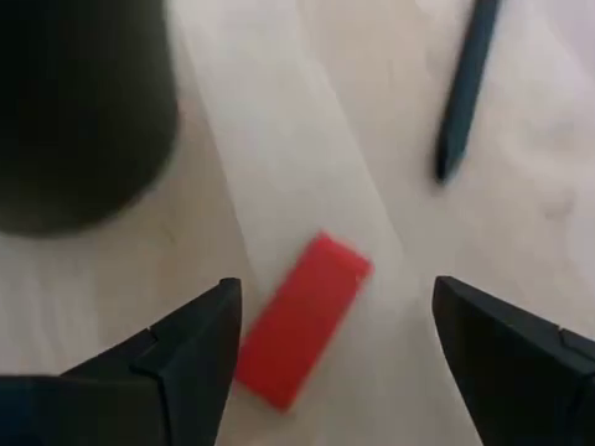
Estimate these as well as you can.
- Any idea how far the dark plant pot at pixel (24, 112) is from the black pen at pixel (464, 92), in metres? A rough figure will do.
- 0.13 m
- closest to cam between the spot at pixel (57, 86) and the spot at pixel (510, 159)?
- the spot at pixel (57, 86)
- In this image, is the red eraser at pixel (303, 319) over 0.2 m away from the camera? Answer yes or no.
- no
- If I'm looking through this camera, how far away is the black pen at pixel (464, 92), in metres? A rough figure will do.
- 0.14 m
- Based on this photo, what's the distance between the spot at pixel (57, 86) and the red eraser at pixel (303, 319), in metres? A rough figure will do.
- 0.08 m
- Depth of the spot at pixel (453, 110) from the viewer, in metres? A rough figure will do.
- 0.14 m
